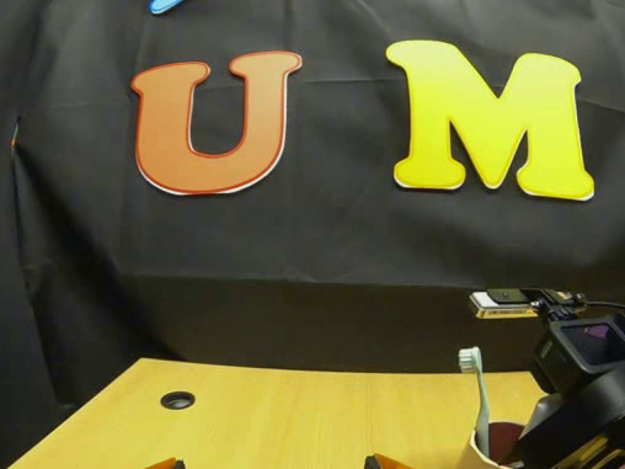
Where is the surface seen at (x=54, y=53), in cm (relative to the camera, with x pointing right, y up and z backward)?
(-50.2, 45.6, -59.0)

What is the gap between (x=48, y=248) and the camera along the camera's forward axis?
60.9cm

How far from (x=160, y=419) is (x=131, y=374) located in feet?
0.49

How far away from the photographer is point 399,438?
0.42 metres

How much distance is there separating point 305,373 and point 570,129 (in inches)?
26.24

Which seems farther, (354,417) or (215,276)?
(215,276)

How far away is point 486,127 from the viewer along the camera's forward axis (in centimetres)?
57.2

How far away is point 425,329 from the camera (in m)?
0.60

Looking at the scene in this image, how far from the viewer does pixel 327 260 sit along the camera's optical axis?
0.60m

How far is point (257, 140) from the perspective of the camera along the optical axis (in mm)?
614

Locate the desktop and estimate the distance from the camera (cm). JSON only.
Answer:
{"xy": [286, 431], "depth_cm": 42.9}

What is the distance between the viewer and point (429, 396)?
536mm

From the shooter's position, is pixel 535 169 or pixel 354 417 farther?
pixel 535 169

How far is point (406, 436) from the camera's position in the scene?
425 millimetres

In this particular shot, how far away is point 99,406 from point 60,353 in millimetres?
269

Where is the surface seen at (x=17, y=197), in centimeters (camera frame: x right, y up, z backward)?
(-55.3, 10.9, -58.9)

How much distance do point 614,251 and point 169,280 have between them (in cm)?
79.2

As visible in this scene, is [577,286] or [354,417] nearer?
[354,417]
